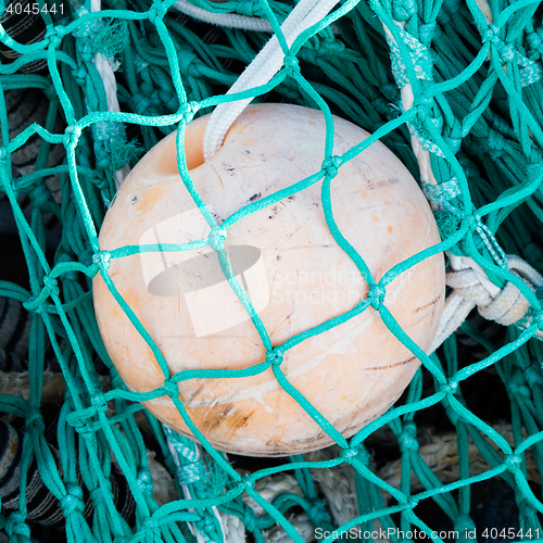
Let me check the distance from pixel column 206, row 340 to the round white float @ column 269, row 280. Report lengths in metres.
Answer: 0.045 m
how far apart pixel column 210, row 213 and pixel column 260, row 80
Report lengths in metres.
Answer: 0.086 m
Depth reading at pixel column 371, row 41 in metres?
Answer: 0.585 m
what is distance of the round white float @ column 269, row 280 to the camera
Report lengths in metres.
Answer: 0.451 m
